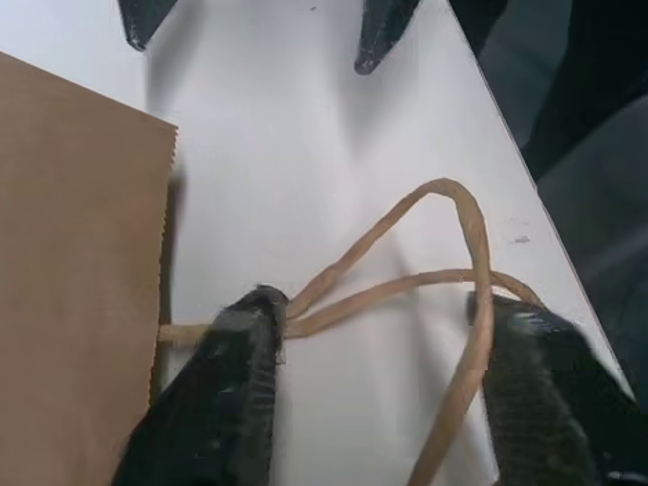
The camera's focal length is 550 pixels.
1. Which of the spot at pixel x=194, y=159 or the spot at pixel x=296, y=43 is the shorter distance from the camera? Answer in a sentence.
The spot at pixel x=194, y=159 is closer to the camera.
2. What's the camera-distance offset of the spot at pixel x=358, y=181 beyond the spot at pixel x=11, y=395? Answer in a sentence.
The spot at pixel x=358, y=181 is farther by 0.073 m.
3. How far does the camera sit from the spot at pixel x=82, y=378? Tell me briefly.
0.097 m or so.
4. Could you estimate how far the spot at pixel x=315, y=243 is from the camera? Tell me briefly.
Somewhere near 0.148 m.
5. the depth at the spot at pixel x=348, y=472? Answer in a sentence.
The spot at pixel x=348, y=472 sits about 0.114 m away.
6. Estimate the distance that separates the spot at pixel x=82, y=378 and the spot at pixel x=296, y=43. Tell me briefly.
0.144 m
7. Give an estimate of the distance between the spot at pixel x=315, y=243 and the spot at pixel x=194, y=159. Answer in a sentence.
My estimate is 0.051 m.
